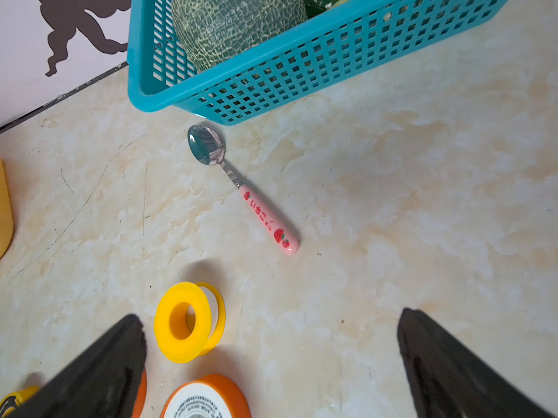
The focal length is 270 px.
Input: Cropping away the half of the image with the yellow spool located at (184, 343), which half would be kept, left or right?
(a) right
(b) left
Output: (a)
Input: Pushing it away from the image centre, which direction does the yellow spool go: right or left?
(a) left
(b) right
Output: (a)
